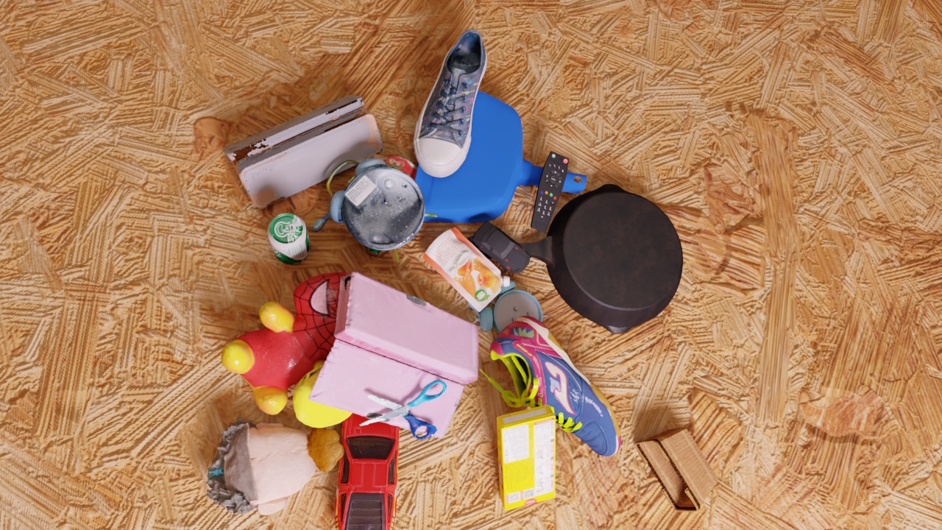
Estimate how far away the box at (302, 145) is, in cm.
100.5
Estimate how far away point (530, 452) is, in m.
0.90
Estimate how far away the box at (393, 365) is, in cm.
89.8
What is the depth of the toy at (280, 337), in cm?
91.1
